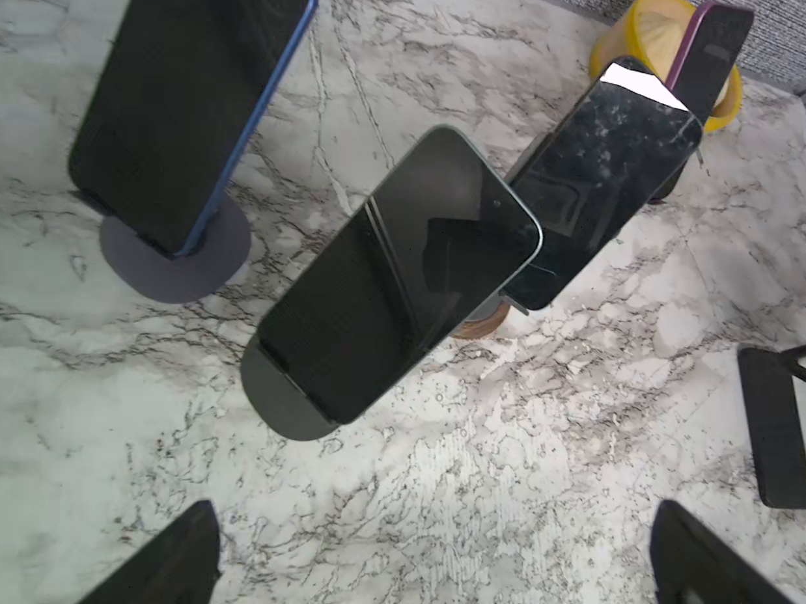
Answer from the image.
Prompt: in gripper-cam coordinates, is the blue-edged phone located at 221,9 an up move or a down move?
Response: Should be up.

Prompt: How far should you strafe to line up with the dark grey stand located at 181,280 (inches)?
Response: 6.1 in left.

Prompt: Approach-axis distance from fingertips to the blue-edged phone located at 221,9, please. Answer in inches.
Response: The blue-edged phone located at 221,9 is 6.0 in ahead.

